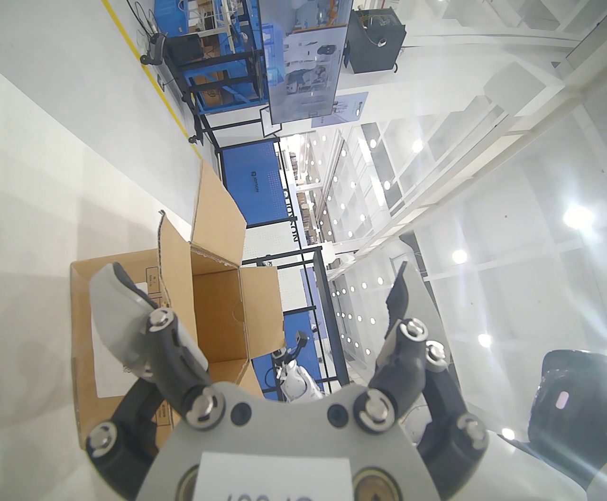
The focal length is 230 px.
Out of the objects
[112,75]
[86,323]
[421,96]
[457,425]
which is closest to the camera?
[457,425]

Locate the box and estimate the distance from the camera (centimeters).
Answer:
(214, 303), 55.9 centimeters

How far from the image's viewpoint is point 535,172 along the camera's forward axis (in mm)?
3502

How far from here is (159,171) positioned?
6.133ft

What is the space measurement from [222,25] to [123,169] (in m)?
2.051

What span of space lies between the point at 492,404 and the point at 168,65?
279.47 inches

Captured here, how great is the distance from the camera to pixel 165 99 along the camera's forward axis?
2.145 metres

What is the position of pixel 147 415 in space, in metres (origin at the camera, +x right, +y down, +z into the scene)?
(-0.049, 0.055, 0.074)

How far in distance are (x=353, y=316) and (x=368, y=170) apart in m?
3.843

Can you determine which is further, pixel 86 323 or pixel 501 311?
pixel 501 311

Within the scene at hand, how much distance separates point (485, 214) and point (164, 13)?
5516mm

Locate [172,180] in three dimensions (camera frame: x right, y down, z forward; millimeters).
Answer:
(-1103, -700, 2108)

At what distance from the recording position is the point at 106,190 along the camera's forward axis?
0.370 meters

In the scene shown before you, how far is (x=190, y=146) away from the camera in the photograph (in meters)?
2.677

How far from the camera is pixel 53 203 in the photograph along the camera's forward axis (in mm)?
268

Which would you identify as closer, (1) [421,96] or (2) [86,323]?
(2) [86,323]

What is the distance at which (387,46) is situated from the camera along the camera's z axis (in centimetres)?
263.2

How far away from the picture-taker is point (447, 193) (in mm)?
4508
